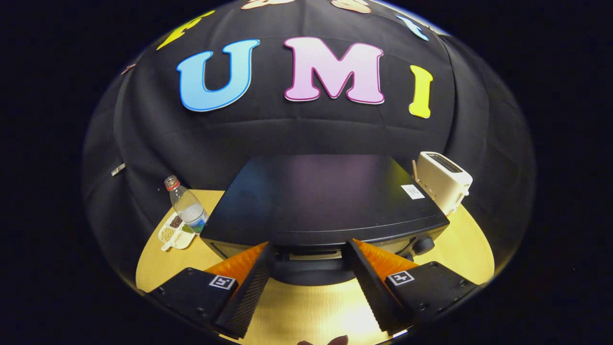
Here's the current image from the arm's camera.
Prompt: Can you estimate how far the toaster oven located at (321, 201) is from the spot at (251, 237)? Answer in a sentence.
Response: Measured point to point, the spot at (251, 237) and the toaster oven located at (321, 201) are 10.0cm apart.

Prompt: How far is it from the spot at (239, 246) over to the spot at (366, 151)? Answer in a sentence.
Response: As the crow flies, the spot at (239, 246) to the spot at (366, 151) is 54.8cm.

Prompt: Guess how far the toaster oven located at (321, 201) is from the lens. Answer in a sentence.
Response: From the lens, the toaster oven located at (321, 201) is about 19.4cm away.

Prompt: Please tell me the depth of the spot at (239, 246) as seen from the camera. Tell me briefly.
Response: The depth at the spot at (239, 246) is 13.2cm.

